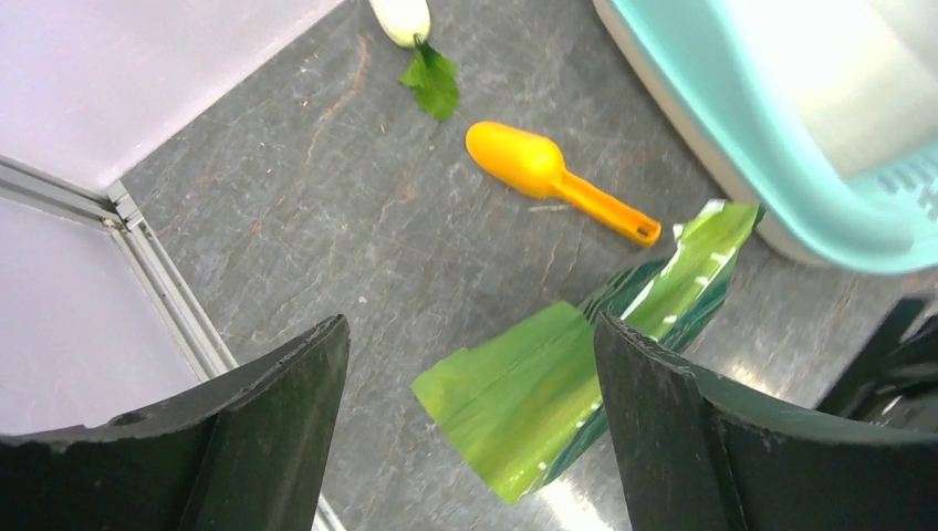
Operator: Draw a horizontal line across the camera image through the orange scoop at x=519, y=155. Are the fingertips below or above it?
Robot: Below
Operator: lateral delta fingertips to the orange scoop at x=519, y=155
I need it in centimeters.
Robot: Right by 4.6 centimeters
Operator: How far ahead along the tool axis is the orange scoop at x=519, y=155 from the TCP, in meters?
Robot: About 0.316 meters
